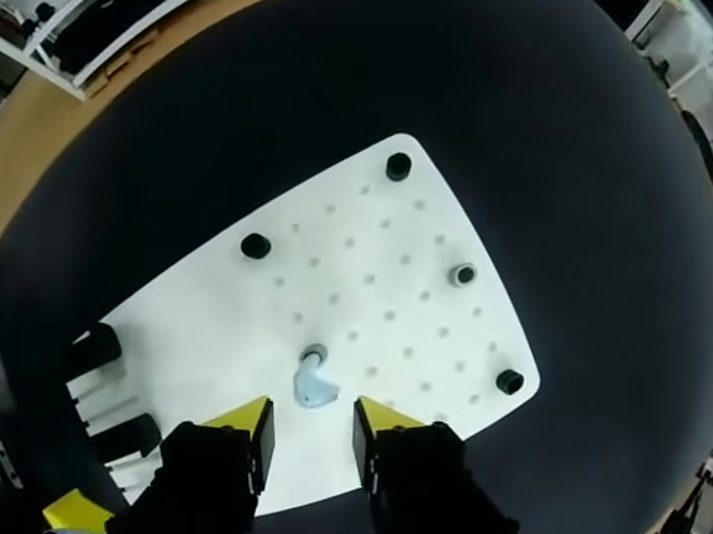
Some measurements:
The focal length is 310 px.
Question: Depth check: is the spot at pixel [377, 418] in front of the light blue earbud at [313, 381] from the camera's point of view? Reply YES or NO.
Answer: YES

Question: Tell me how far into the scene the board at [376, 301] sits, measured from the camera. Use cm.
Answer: 14.8 cm

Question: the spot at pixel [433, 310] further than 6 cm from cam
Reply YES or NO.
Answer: YES

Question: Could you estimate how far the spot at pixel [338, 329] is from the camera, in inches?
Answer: 5.8 in

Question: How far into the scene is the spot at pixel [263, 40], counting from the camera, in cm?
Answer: 17.5 cm

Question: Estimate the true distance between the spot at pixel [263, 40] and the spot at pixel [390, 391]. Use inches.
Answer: 9.7 in

